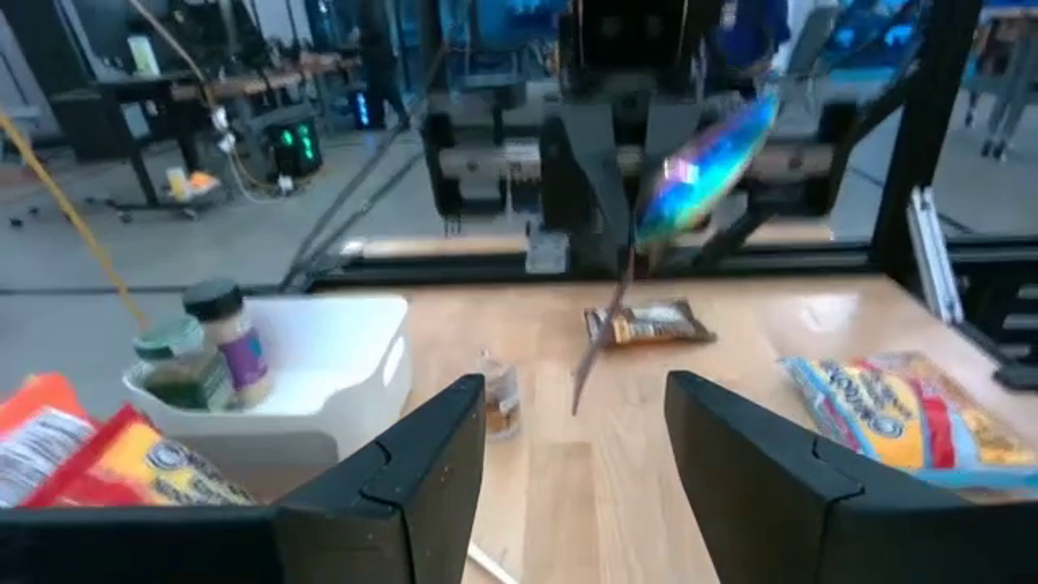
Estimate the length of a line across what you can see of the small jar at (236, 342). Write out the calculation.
Physical size ≈ 11.3 cm
Edge pixels: (203, 283), (266, 394)
Apparent size = √((266 - 203)² + (394 - 283)²) = 128 px
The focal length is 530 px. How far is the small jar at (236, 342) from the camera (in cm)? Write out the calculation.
Depth = focal length · physical size / apparent size = 530 · 11.3 / 128 = 46.8 cm
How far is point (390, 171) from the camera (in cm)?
446.3
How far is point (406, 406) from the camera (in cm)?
47.0
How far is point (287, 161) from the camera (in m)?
4.37
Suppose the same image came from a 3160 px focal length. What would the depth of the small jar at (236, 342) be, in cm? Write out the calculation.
Depth = focal length · physical size / apparent size = 3160 · 11.3 / 128 = 279.0 cm
